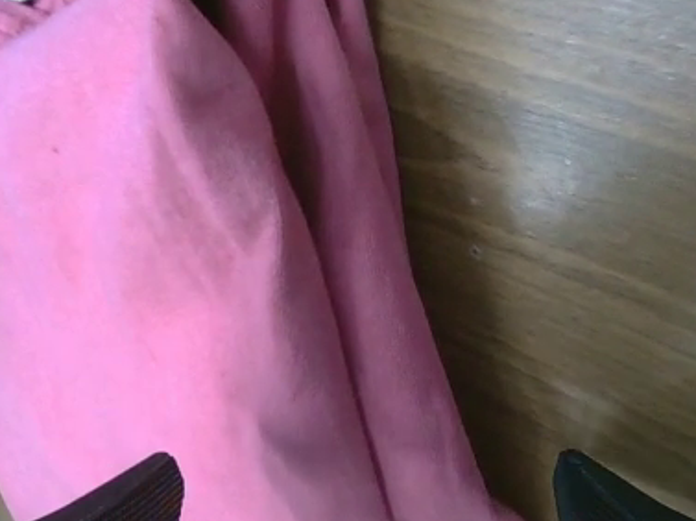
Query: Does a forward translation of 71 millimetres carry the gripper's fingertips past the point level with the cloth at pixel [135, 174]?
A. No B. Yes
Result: B. Yes
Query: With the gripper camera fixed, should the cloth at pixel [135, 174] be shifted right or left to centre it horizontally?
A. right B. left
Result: A. right
